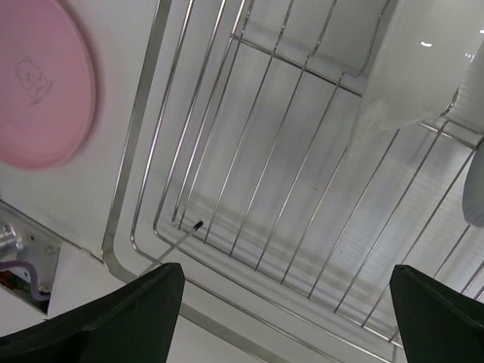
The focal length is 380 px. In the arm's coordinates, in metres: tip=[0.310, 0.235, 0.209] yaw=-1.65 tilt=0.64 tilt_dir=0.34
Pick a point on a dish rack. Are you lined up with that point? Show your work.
Dish rack: at (258, 63)
Where the gripper would land, going straight down: (354, 177)
Gap right in the image ~ -0.089 m
Gap up in the image ~ 0.100 m
Image right, in the arm's axes = (cos(yaw), sin(yaw)) = (cos(-1.65), sin(-1.65)) = (-0.079, -0.997)
Image up, in the arm's axes = (-sin(yaw), cos(yaw)) = (0.997, -0.079)
Move = gap right * image right + gap up * image up = -0.089 * (-0.079, -0.997) + 0.100 * (0.997, -0.079) = (0.107, 0.081) m
Target = tip + move = (0.310, 0.235) + (0.107, 0.081) = (0.417, 0.316) m
Length of the move = sqrt(0.107**2 + 0.081**2) = 0.134 m
Lined up (within 0.02 m)? 0.134 >= 0.02, so no
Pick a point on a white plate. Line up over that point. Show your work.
White plate: at (442, 19)
Where the gripper would land, going straight down: (354, 177)
Gap right in the image ~ 0.054 m
Gap up in the image ~ 0.097 m
Image right, in the arm's axes = (cos(yaw), sin(yaw)) = (cos(-1.65), sin(-1.65)) = (-0.079, -0.997)
Image up, in the arm's axes = (-sin(yaw), cos(yaw)) = (0.997, -0.079)
Move = gap right * image right + gap up * image up = 0.054 * (-0.079, -0.997) + 0.097 * (0.997, -0.079) = (0.092, -0.062) m
Target = tip + move = (0.310, 0.235) + (0.092, -0.062) = (0.402, 0.173) m
Length of the move = sqrt(0.092**2 + (-0.062)**2) = 0.111 m
Lined up before the move (within 0.02 m)? 0.111 >= 0.02, so no
